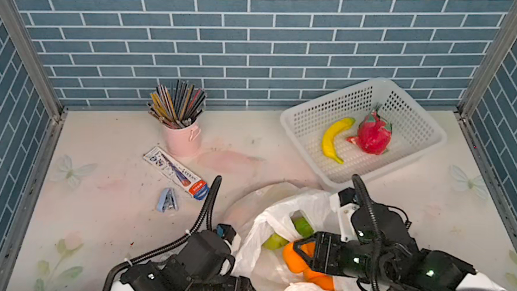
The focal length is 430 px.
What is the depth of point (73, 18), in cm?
104.2
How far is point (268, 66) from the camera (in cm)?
116.6
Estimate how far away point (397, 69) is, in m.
1.176
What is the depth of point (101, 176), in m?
1.090
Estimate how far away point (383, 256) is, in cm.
59.8
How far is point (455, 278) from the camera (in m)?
0.573
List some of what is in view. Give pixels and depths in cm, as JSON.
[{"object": "coloured pencils bunch", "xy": [179, 104], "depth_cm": 107.4}, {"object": "pink pencil cup", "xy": [183, 143], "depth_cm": 109.1}]
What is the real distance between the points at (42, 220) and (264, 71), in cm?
66.9
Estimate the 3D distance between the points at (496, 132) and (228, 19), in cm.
76.1
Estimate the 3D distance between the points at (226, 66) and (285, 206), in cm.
48.9
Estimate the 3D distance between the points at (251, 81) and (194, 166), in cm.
28.7
